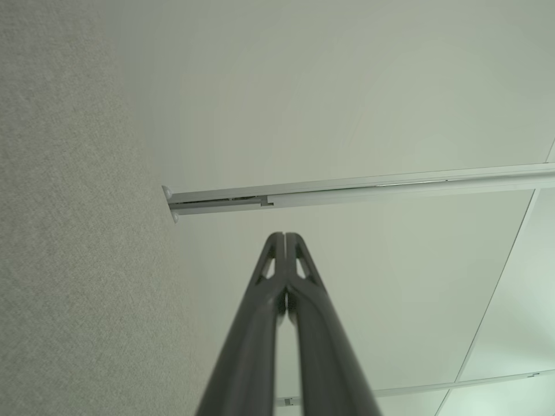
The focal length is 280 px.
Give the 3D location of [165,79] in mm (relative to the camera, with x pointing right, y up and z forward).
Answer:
(-235, 270, 616)

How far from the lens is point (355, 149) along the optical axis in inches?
27.83

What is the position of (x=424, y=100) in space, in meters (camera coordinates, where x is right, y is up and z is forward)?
(0.343, 0.249, 0.649)

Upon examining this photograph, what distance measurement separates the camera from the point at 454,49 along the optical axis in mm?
596

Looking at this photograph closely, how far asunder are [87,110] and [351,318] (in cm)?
97.4

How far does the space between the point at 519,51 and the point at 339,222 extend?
0.565m

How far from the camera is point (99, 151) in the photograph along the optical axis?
25.8 cm

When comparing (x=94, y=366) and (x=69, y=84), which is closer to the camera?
(x=94, y=366)

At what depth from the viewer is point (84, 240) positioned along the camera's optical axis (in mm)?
219

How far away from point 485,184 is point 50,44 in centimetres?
87.9

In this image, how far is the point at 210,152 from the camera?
0.699 m

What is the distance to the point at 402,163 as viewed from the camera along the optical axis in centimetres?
72.6

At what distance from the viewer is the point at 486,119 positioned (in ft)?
2.189

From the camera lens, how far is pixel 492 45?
588 millimetres

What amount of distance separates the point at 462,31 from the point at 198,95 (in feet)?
1.888

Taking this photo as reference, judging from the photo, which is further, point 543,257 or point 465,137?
point 543,257

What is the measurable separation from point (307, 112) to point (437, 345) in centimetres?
105.1

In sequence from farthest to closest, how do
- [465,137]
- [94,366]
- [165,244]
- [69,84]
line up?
[465,137]
[165,244]
[69,84]
[94,366]

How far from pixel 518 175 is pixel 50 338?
3.149 feet

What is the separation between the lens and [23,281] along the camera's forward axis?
0.163 metres

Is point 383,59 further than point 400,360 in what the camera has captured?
No

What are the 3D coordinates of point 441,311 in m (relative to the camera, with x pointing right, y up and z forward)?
(0.597, -0.377, 0.974)

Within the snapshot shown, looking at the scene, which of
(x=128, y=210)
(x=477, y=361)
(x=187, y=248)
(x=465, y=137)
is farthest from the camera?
(x=477, y=361)
